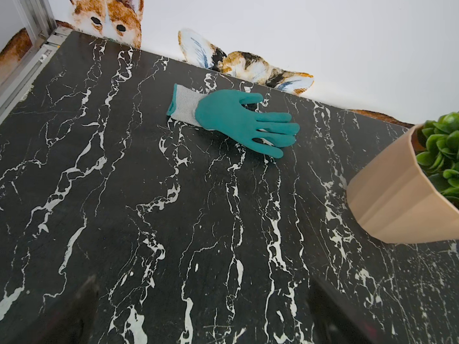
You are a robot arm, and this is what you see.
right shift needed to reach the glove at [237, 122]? yes
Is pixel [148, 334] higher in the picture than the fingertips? no
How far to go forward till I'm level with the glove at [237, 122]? 11 inches
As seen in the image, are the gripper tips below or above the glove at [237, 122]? below
